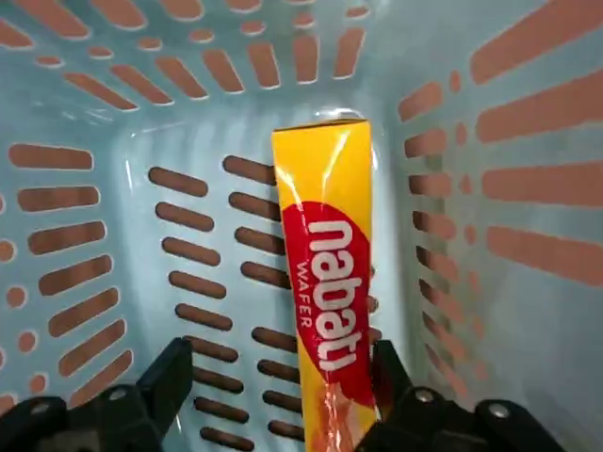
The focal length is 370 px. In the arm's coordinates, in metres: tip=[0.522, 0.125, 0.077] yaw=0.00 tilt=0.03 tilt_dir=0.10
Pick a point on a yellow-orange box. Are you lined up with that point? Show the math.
Yellow-orange box: at (327, 292)
Spot straight below the gripper: (288, 296)
Error right in the image ~ 0.018 m
Error up in the image ~ 0.028 m
Image right, in the arm's axes = (cos(yaw), sin(yaw)) = (cos(0.00), sin(0.00)) = (1.000, 0.000)
Image up, in the arm's axes = (-sin(yaw), cos(yaw)) = (0.000, 1.000)
Move = error right * image right + error up * image up = 0.018 * (1.000, 0.000) + 0.028 * (0.000, 1.000) = (0.018, 0.028) m
Goal = tip + move = (0.522, 0.125) + (0.018, 0.028) = (0.540, 0.153) m
Distance to move = sqrt(0.018**2 + 0.028**2) = 0.033 m
Lined up (within 0.02 m)? 0.033 >= 0.02, so no
